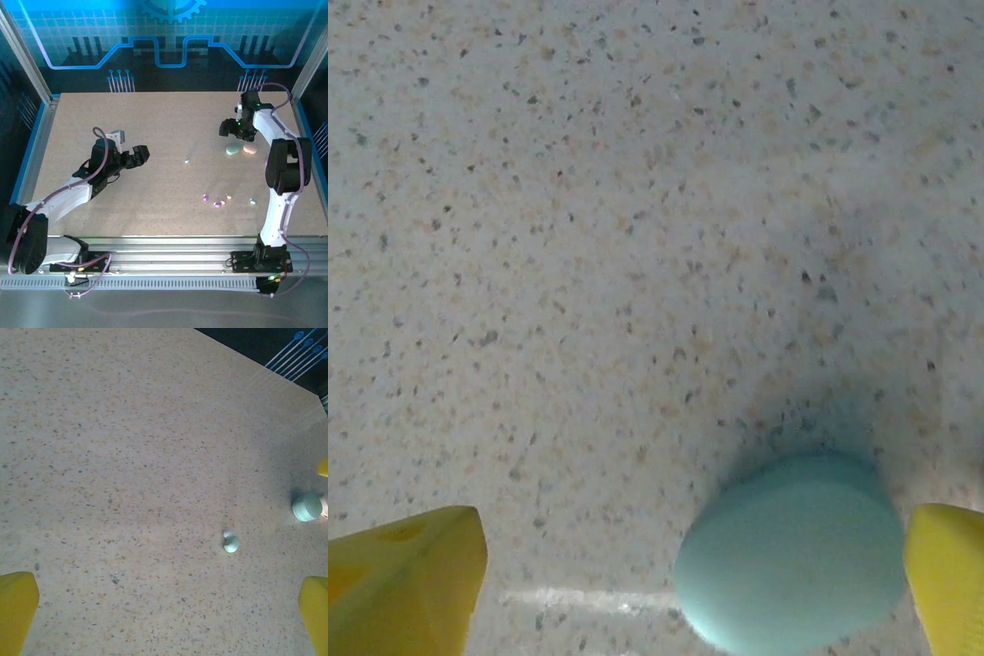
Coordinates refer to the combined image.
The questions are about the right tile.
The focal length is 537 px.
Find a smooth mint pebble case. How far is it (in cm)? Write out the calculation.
Position in the image: (793, 554)
Endpoints: (680, 606), (895, 511)
Apparent span = √((895 − 680)² + (606 − 511)²) = 235 px
True span ≈ 5.9 cm
Distance from the camera = focal length × true span ÷ apparent span = 537 × 5.9 ÷ 235 = 13.5 cm
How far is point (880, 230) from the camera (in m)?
0.135
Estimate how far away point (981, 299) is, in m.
0.132
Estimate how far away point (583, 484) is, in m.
0.165
